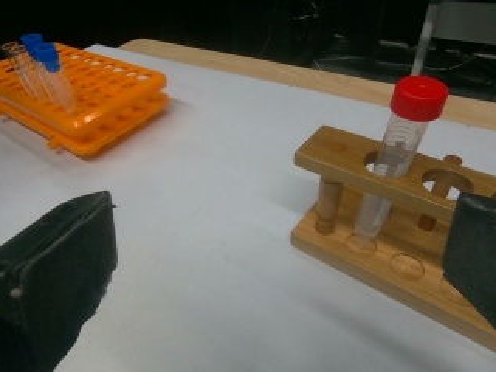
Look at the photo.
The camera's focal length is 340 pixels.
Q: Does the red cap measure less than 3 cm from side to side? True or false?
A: true
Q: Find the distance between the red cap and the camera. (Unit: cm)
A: 13.5 cm
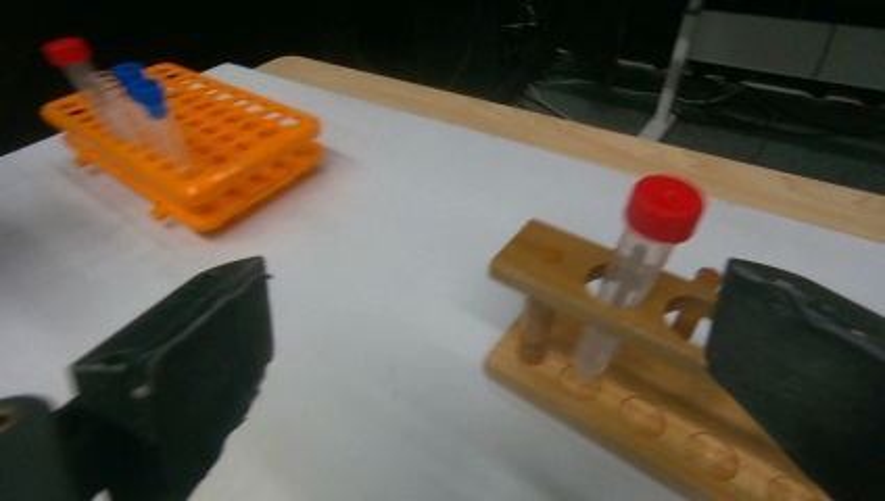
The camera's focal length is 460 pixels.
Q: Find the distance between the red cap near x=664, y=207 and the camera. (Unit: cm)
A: 12.9 cm
